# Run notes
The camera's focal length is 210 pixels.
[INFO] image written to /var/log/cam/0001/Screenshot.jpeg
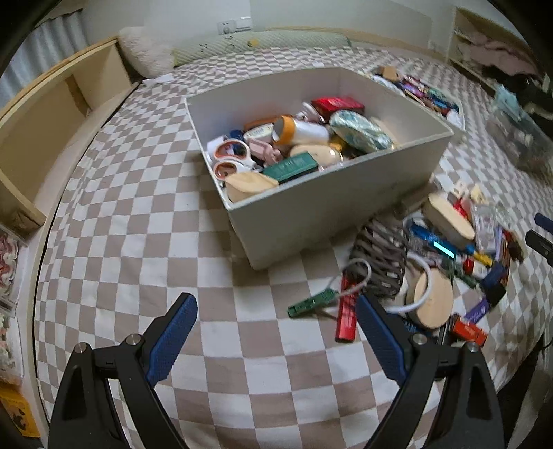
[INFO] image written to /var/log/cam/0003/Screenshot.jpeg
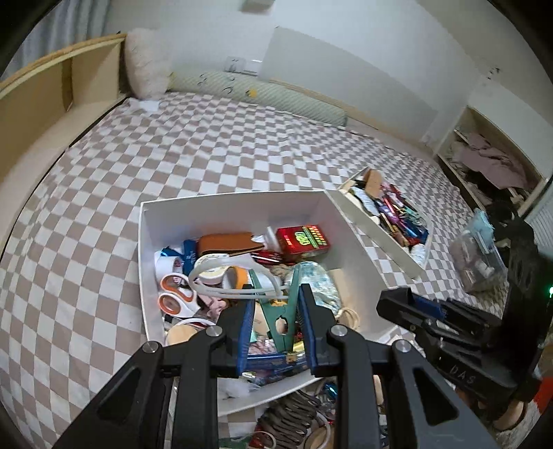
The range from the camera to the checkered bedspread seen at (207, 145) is 53.6cm.
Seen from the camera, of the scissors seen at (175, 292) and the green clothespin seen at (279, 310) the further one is the scissors.
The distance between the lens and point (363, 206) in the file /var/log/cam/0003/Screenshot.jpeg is 50.9cm.
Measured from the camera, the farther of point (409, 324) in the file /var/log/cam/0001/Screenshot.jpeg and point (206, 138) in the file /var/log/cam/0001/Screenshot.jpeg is point (206, 138) in the file /var/log/cam/0001/Screenshot.jpeg.
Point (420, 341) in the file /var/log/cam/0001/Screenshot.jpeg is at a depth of 6.3cm.
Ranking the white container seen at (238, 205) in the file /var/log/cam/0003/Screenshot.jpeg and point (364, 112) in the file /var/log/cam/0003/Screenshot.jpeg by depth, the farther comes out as point (364, 112) in the file /var/log/cam/0003/Screenshot.jpeg.
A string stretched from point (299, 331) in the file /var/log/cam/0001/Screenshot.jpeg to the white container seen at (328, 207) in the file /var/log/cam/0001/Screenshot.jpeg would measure 12.2cm.
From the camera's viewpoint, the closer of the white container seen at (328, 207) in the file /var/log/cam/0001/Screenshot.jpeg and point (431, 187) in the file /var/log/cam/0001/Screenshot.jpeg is the white container seen at (328, 207) in the file /var/log/cam/0001/Screenshot.jpeg.
